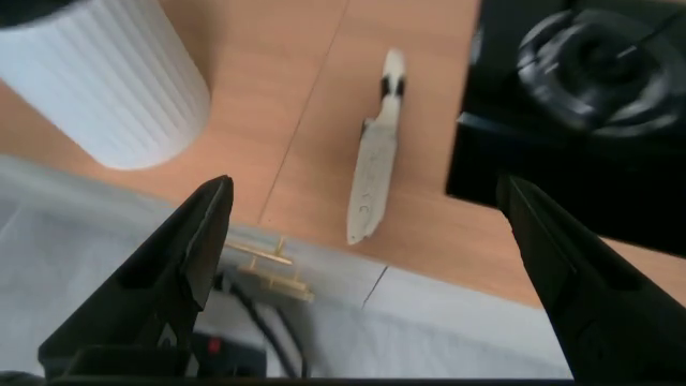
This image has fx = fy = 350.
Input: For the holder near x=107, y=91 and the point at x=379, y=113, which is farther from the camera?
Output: the point at x=379, y=113
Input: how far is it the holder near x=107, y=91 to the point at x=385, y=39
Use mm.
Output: approx. 329 mm
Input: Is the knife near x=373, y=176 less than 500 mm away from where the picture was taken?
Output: yes
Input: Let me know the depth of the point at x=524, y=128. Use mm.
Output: approx. 415 mm
